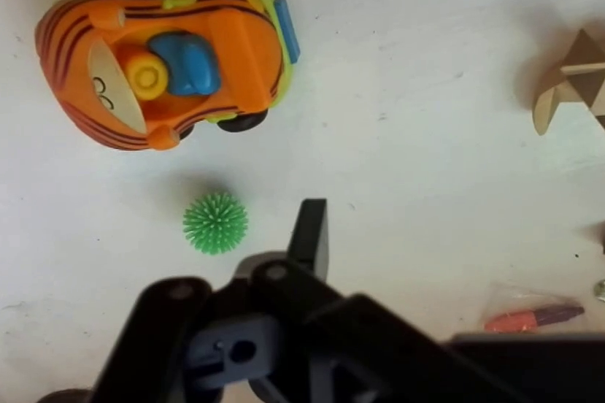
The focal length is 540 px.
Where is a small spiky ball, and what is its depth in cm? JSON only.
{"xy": [215, 224], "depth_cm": 32.3}
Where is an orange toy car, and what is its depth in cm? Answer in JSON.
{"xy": [172, 65], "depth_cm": 25.3}
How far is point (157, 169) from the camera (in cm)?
33.3
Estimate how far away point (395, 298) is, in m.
0.388
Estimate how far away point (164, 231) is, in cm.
35.6
